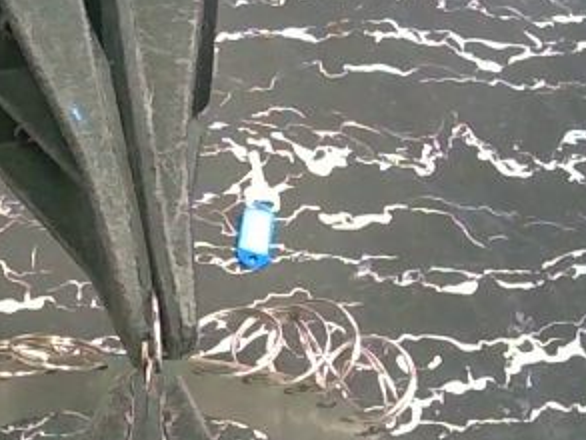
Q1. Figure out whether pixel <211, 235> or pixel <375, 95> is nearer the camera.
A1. pixel <211, 235>

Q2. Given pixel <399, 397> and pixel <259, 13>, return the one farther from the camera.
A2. pixel <259, 13>

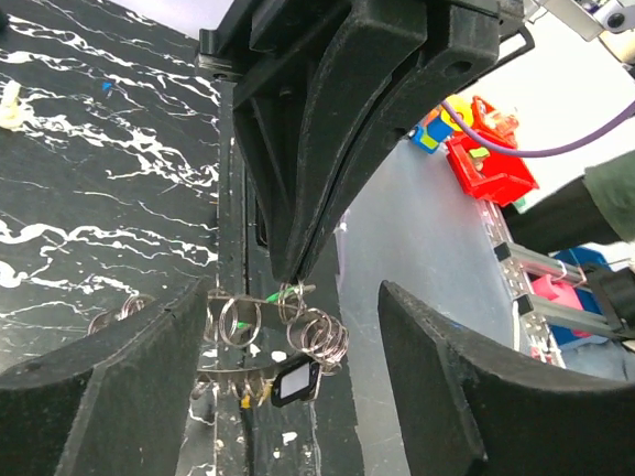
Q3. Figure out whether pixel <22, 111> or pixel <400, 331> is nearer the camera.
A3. pixel <400, 331>

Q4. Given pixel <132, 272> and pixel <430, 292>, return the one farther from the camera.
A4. pixel <430, 292>

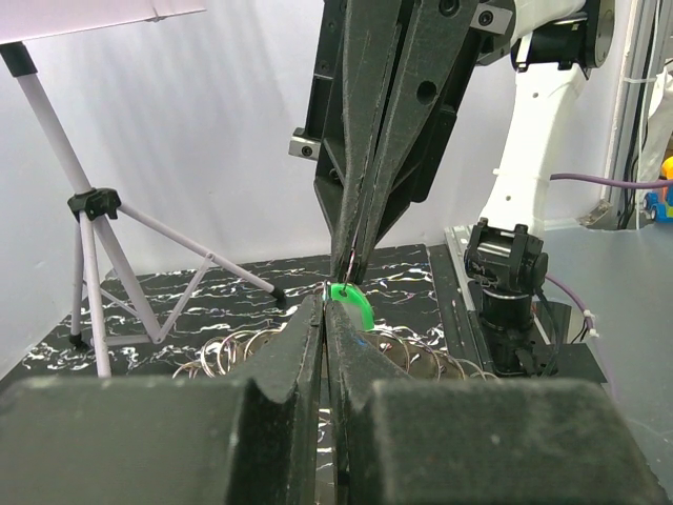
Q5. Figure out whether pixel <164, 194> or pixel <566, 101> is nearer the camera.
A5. pixel <566, 101>

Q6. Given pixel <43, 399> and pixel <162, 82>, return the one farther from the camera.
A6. pixel <162, 82>

